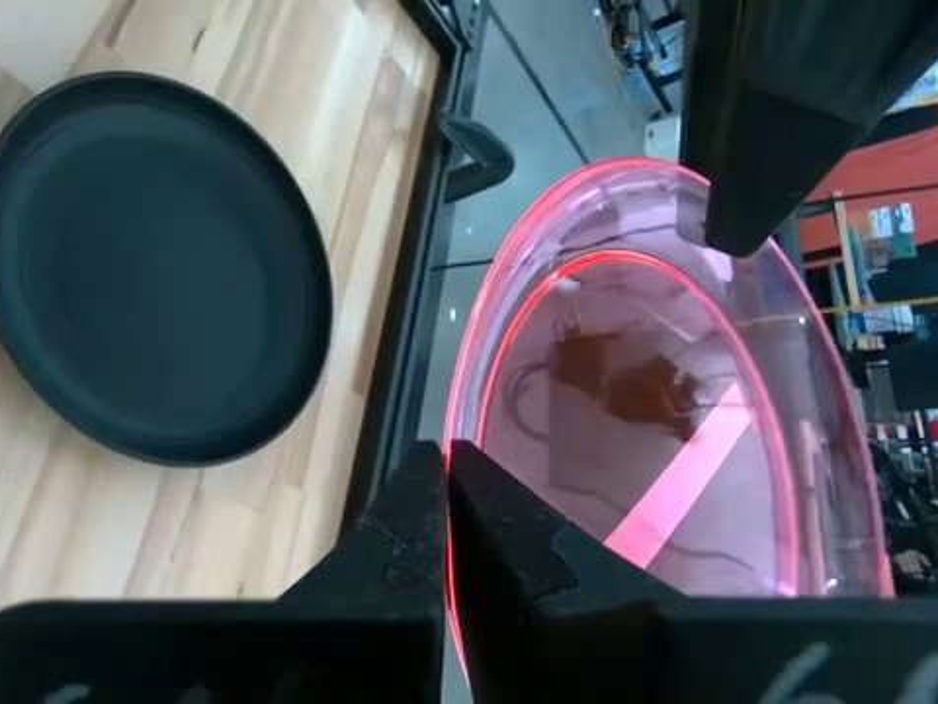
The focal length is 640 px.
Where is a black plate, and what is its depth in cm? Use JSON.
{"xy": [155, 282], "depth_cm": 32.1}
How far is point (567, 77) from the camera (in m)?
3.35
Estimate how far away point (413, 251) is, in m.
0.50
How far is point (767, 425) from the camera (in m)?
0.18
